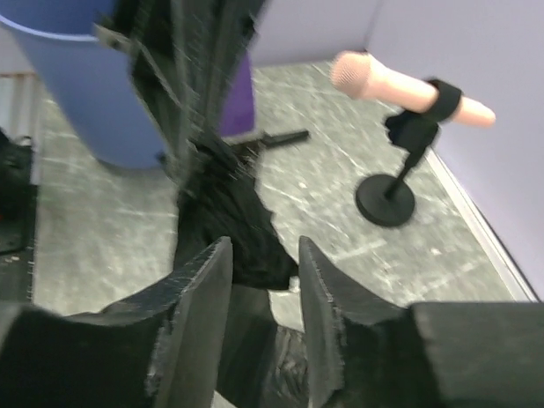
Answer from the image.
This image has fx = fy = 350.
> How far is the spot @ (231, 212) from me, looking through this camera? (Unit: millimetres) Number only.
170
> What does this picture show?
A gripper's dark fingers reach towards black, strap-like items above a mottled grey surface, with a peach microphone-shaped object on a small stand and a blue container nearby.
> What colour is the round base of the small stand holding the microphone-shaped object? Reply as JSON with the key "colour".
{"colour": "black"}
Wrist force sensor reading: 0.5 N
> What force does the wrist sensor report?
0.5 N
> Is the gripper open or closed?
The gripper is open.
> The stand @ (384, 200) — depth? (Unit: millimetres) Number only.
608
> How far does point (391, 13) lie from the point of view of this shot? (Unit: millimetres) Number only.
763
